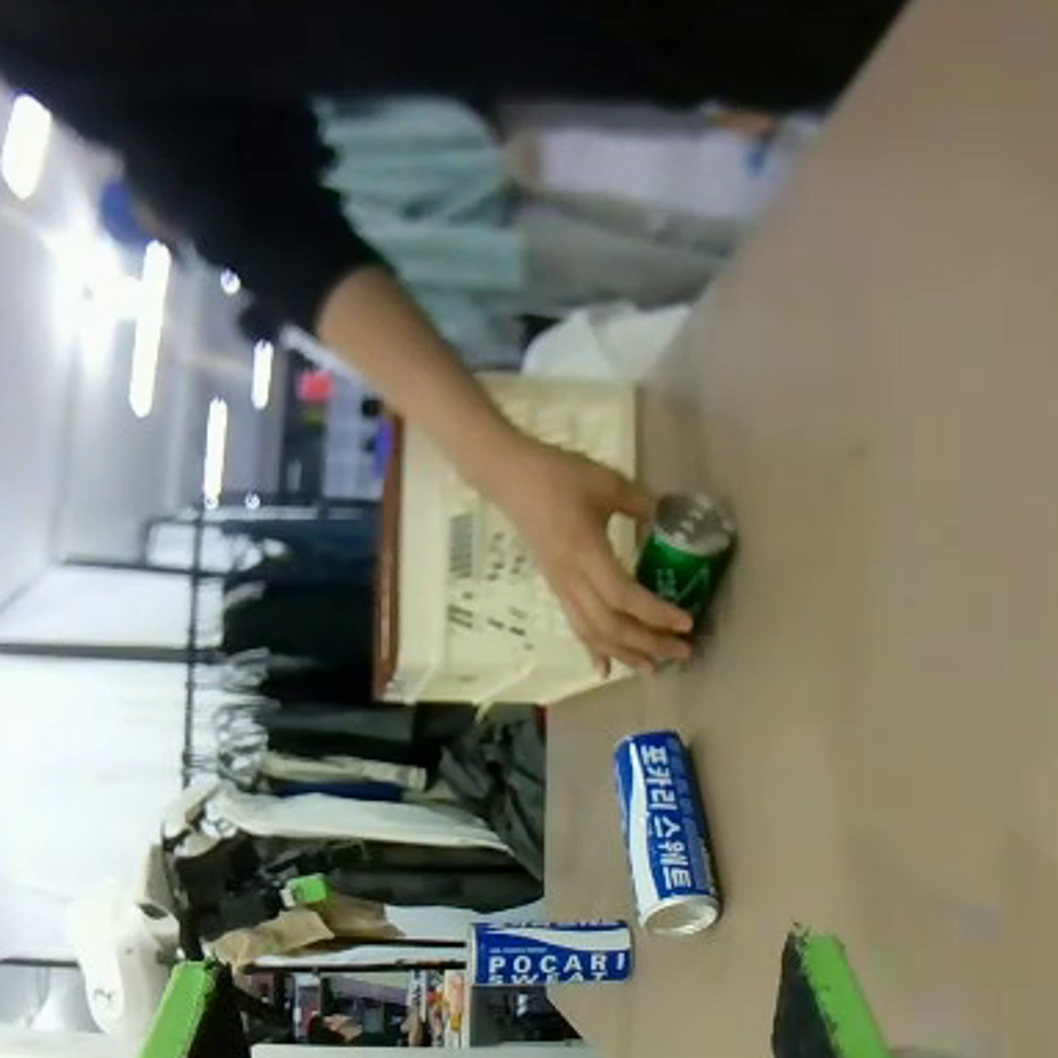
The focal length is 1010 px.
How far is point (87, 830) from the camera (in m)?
2.414
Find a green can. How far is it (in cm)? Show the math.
Position in the image: (683, 559)
Edges: (669, 597), (707, 496)
Apparent size = √((707 - 669)² + (597 - 496)²) = 108 px
True size ≈ 7.0 cm
Distance from the camera = focal length × true size / apparent size = 1010 × 7.0 / 108 = 65.5 cm
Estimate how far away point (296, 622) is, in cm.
200.9
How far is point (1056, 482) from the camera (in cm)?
30.8
